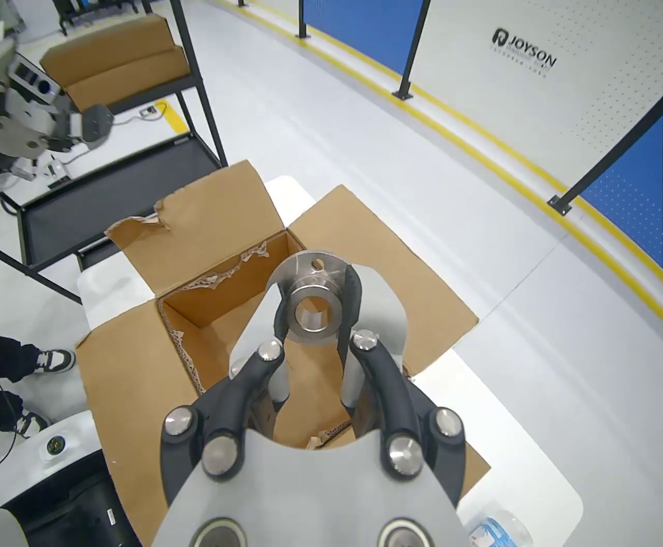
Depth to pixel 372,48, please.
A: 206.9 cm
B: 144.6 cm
A

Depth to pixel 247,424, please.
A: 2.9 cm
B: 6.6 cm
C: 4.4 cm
B

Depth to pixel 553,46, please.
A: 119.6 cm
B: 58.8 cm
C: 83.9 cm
A

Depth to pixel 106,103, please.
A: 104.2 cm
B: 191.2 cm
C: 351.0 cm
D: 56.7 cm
D

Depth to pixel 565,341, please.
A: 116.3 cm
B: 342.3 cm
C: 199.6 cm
A

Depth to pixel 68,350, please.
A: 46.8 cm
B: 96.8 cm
B

